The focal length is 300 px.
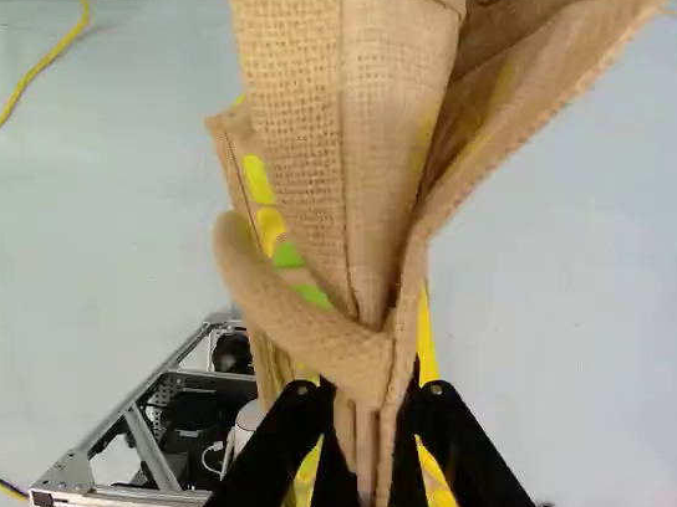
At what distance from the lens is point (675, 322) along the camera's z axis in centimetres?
88.1

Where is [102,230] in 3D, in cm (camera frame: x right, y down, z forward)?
(-62.2, -5.9, 84.8)

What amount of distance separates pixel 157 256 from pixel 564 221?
1.167 m

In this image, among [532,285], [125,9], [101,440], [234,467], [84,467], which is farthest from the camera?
[532,285]

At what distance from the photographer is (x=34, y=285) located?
0.876 m

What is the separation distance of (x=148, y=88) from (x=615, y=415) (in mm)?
1784

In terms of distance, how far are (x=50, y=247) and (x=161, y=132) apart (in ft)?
1.452

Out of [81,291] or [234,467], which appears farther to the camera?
[81,291]

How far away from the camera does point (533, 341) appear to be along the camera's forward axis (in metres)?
0.901

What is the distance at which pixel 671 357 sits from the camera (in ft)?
2.979

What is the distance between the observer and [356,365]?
0.361ft

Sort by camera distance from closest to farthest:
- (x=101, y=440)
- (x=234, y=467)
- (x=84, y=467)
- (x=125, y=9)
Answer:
(x=234, y=467) → (x=84, y=467) → (x=101, y=440) → (x=125, y=9)

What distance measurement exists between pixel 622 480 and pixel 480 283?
1.086m

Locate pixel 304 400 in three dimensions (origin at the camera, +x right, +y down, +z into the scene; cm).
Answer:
(-1.4, 6.0, 12.0)

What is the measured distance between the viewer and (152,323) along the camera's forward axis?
899mm

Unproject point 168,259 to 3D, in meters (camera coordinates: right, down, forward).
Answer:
(-0.462, 0.017, 0.862)

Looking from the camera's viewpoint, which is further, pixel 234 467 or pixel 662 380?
pixel 662 380

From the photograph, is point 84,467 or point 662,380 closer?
point 84,467

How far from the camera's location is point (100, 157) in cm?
80.8

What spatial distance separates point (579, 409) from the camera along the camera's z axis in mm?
952

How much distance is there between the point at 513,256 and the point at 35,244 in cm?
133.4

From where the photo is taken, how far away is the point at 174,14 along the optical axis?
73.4cm
